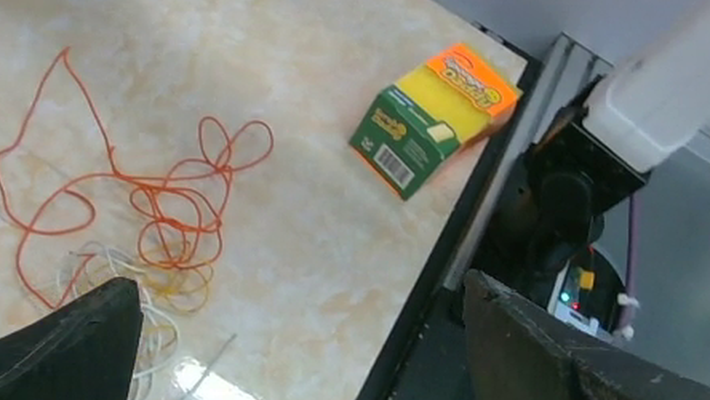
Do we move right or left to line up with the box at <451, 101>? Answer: right
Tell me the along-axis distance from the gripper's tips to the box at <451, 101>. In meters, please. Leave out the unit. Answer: 0.304
